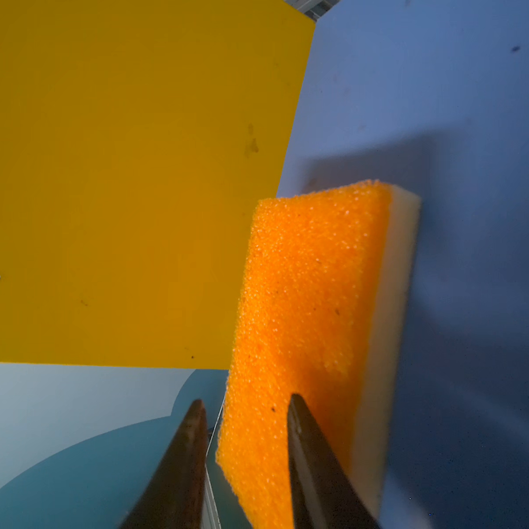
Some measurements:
How much approach distance remains between the fingertips and the orange-topped sponge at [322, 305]? Tell me briefly. 1.7 cm along the approach axis.
What's the left-right and up-down distance between where the gripper is pointing and the orange-topped sponge? Tell me briefly. Just 2.8 cm right and 2.6 cm up.
